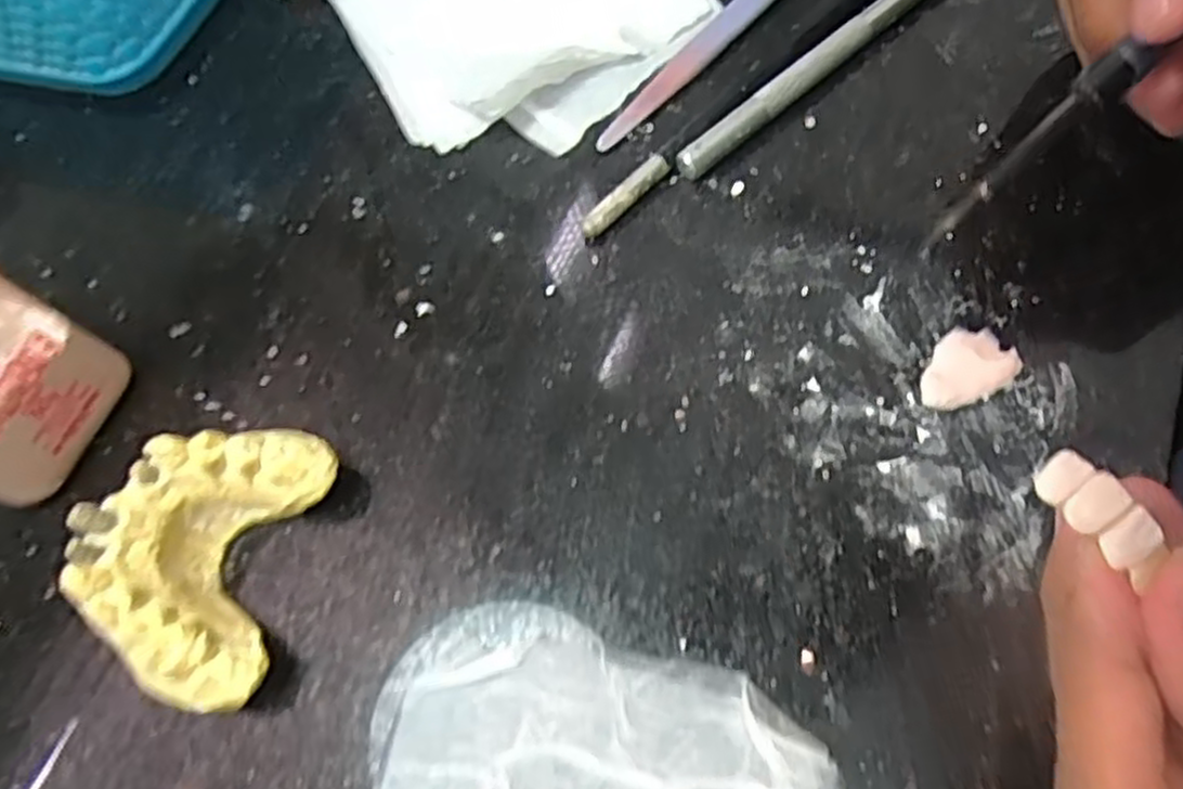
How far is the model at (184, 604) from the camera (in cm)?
17.0
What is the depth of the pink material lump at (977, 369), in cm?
18.7
